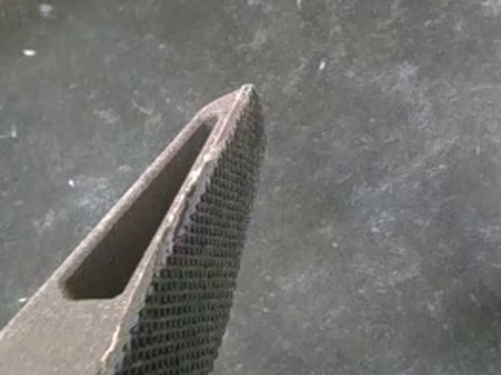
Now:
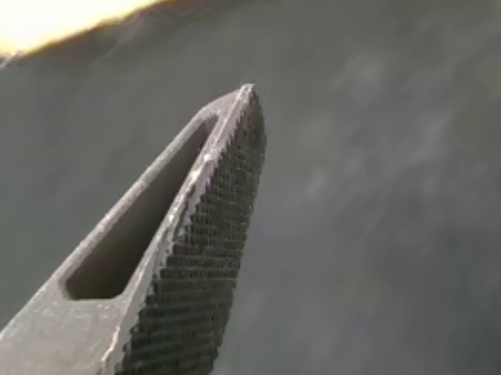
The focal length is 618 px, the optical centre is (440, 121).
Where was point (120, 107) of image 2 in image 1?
out of view
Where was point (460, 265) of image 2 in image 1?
out of view
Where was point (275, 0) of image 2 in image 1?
out of view
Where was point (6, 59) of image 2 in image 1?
out of view
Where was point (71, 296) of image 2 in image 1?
on the gripper
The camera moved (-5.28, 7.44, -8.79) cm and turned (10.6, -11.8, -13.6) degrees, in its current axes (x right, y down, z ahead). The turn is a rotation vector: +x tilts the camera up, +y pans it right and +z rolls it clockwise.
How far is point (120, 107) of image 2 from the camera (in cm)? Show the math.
Match in image 1: out of view, so can't triangulate
Depth ≈ 32.5 cm
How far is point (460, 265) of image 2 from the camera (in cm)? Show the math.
Match in image 1: out of view, so can't triangulate
Depth ≈ 30.7 cm
